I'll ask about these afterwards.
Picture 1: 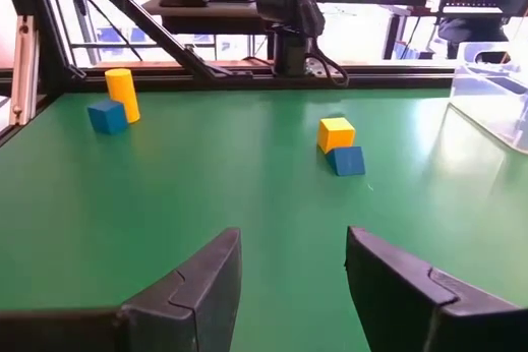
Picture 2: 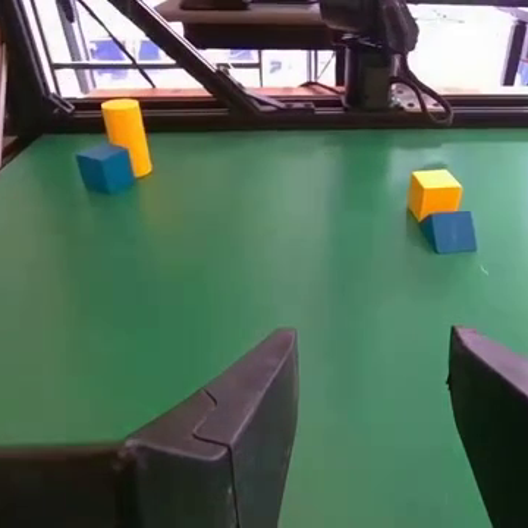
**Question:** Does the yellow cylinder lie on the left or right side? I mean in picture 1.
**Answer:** left

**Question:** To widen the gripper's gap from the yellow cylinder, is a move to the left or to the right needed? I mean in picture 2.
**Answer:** right

